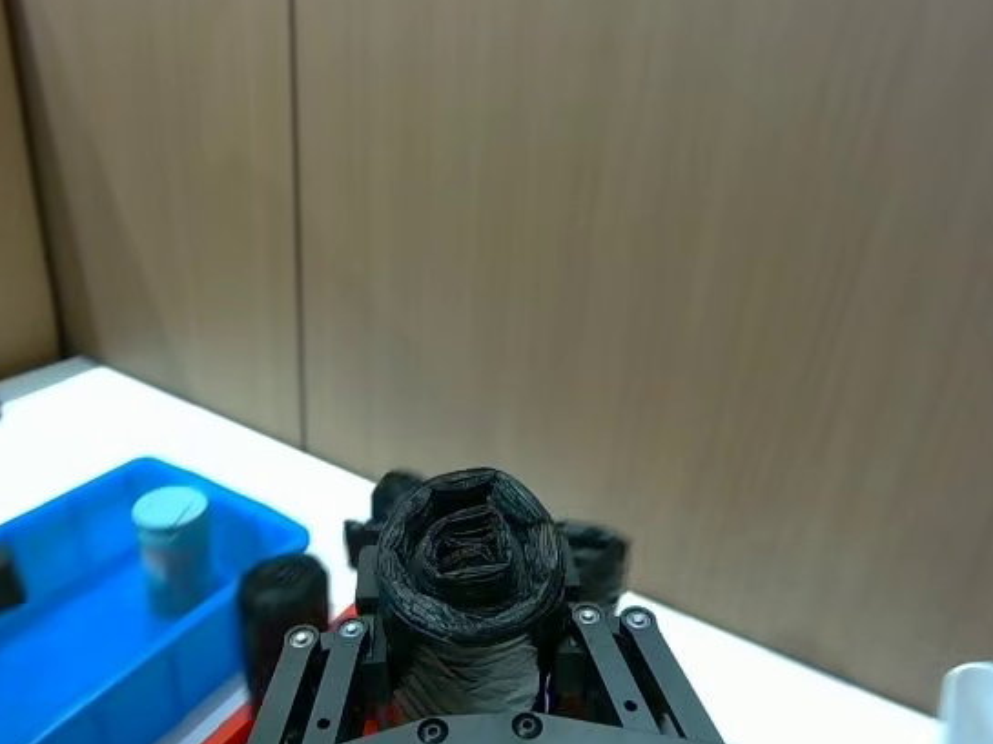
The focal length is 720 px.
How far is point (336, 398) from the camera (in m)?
0.67
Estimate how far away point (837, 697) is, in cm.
46.8
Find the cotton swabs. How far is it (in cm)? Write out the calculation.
Location: (168, 544)
Edges: (142, 558), (210, 544)
Size in pixels = sqrt((210 - 142)^2 + (558 - 544)^2) = 69 px
Physical size ≈ 4.5 cm
Distance = focal length * physical size / size in pixels = 720 * 4.5 / 69 = 47.0 cm
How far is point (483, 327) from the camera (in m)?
0.56
